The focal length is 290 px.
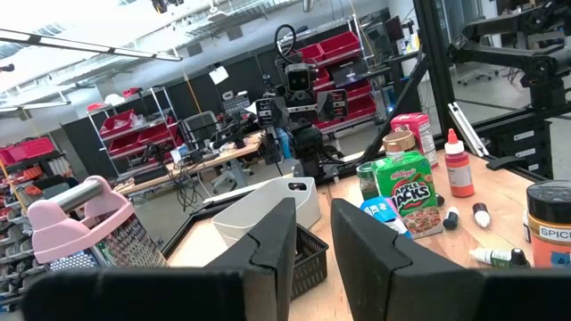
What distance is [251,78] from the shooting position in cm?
464.7

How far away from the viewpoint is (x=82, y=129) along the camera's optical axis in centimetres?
469.9

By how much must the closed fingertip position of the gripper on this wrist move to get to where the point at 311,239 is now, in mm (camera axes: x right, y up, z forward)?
(26, -97, 329)

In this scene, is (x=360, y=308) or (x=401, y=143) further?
(x=401, y=143)

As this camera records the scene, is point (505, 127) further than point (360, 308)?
Yes

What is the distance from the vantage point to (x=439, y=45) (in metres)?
0.67

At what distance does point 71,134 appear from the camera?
15.458 feet

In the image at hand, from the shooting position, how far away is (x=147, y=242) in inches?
17.06

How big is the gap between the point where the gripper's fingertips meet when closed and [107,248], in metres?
0.35

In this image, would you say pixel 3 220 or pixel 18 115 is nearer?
pixel 3 220

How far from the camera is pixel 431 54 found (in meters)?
0.68

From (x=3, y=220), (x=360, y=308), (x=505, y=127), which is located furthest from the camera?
(x=3, y=220)

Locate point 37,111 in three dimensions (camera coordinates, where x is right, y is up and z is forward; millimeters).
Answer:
(-4061, 842, 4625)

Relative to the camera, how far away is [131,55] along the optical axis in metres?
4.39

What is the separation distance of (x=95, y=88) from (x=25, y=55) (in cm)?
92.2

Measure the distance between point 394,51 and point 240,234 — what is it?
399.9cm

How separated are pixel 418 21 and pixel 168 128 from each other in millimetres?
4039

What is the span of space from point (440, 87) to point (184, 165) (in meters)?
1.91

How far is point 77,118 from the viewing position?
4.70 metres

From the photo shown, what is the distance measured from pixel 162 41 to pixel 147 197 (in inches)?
96.77

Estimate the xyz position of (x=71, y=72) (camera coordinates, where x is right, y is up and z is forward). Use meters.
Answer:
(-3.413, 1.428, 4.513)

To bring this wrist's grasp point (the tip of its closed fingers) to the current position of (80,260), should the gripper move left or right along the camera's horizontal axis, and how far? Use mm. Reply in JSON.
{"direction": "left", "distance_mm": 256}

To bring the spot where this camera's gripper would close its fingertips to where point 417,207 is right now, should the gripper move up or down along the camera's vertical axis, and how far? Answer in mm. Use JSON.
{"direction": "down", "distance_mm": 46}

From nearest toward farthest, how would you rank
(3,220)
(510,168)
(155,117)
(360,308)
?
(360,308) < (510,168) < (3,220) < (155,117)

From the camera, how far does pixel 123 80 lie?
4653 millimetres

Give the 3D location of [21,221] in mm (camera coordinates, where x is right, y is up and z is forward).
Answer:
(-2205, -486, 2370)

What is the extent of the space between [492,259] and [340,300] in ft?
0.61
